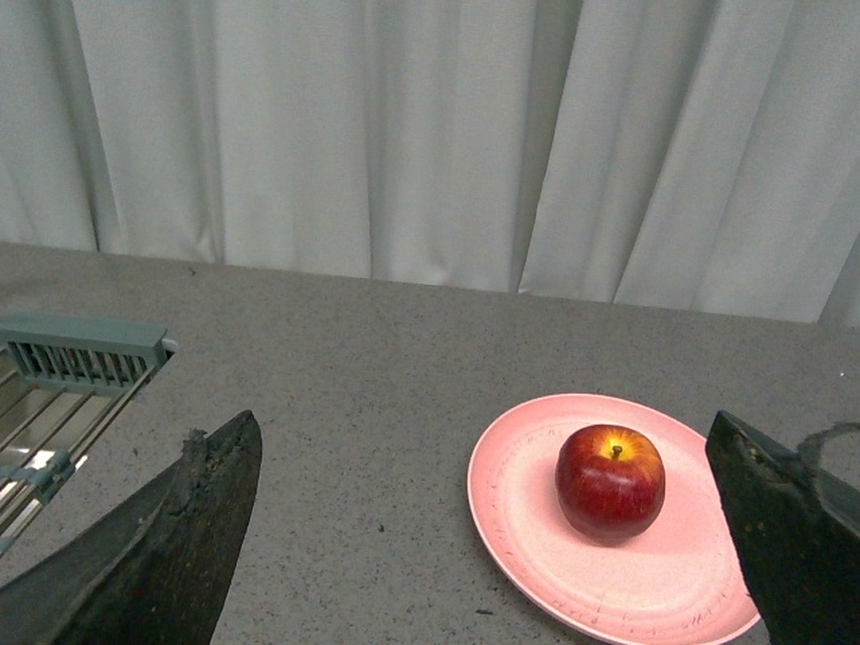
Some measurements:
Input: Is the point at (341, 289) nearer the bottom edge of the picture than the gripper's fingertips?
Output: no
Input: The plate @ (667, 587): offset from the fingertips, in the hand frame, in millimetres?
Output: right 157, then down 276, then forward 154
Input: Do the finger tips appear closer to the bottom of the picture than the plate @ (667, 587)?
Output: no
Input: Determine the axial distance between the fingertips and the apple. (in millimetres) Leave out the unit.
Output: 189
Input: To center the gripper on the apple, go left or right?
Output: right
